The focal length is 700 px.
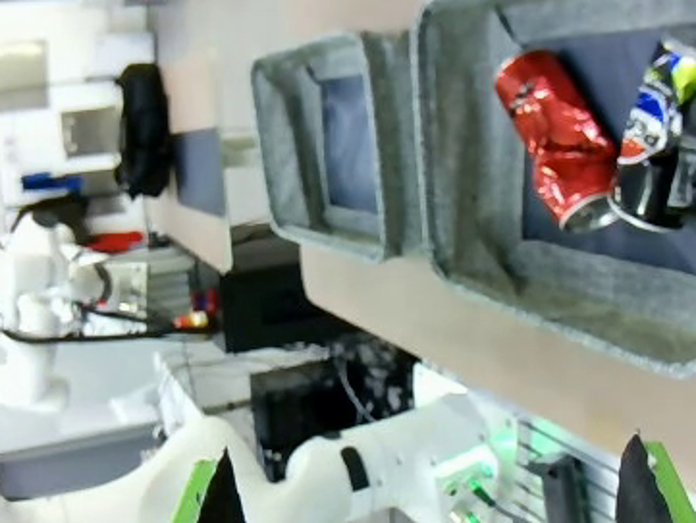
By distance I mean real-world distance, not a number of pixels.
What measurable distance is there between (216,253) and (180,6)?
3852 mm

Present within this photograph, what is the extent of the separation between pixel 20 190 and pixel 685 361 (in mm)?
6142

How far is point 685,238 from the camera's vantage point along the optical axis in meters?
0.41

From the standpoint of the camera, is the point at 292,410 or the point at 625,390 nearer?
the point at 625,390

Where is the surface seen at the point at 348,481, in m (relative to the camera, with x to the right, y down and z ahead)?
(-0.001, 0.260, 0.813)

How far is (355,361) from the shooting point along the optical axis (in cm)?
283.7

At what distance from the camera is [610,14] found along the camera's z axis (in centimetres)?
43.4

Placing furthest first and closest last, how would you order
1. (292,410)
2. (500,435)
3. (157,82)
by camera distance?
(292,410), (157,82), (500,435)

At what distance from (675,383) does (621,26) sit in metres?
0.24

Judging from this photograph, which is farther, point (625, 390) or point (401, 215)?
point (401, 215)

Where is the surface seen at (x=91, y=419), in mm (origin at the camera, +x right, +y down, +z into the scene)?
(-983, 597, 2543)

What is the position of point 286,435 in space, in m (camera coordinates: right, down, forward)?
(-0.260, 0.722, 2.888)

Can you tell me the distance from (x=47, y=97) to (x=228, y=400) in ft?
12.96

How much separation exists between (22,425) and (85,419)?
308.2 centimetres

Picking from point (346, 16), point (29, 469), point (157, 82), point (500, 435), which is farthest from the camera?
point (29, 469)

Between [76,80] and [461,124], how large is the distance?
5938 millimetres

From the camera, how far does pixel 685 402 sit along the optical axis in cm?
43.0

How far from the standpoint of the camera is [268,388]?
2.85m

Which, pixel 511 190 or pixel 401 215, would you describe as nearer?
pixel 511 190

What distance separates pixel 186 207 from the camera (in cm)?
214.7

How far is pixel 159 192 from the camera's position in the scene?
7.540 feet

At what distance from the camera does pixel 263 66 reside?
839mm

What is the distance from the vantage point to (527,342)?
0.58 meters
